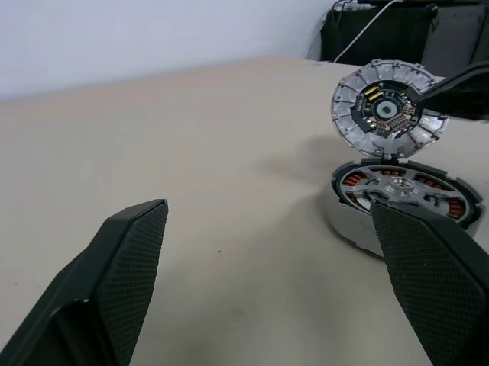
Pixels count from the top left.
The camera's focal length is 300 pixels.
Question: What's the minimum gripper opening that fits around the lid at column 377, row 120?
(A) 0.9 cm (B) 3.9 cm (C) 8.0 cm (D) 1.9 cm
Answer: (C)

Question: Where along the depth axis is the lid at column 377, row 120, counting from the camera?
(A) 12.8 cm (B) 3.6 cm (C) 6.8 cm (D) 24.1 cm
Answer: (D)

